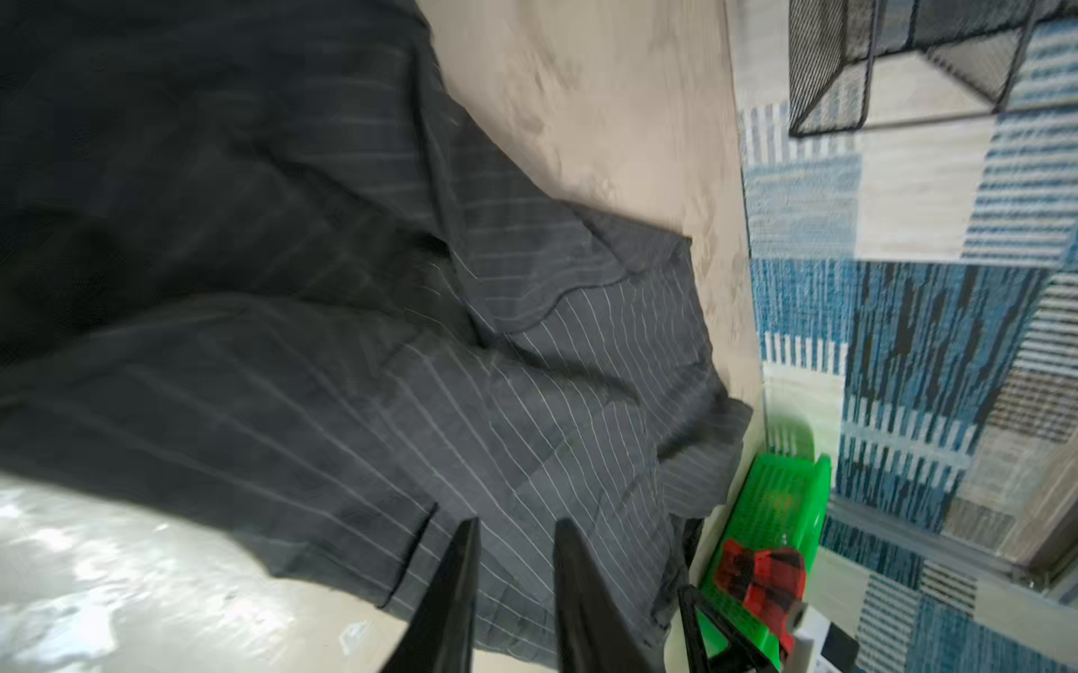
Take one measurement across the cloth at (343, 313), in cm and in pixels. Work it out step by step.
True span ≈ 20.4 cm
Edges: (259, 557), (433, 54)
Span in pixels = sqrt((433 - 259)^2 + (557 - 54)^2) = 532 px
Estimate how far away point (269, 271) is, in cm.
12.9
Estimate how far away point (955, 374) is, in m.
0.48
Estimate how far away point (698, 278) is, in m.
0.41
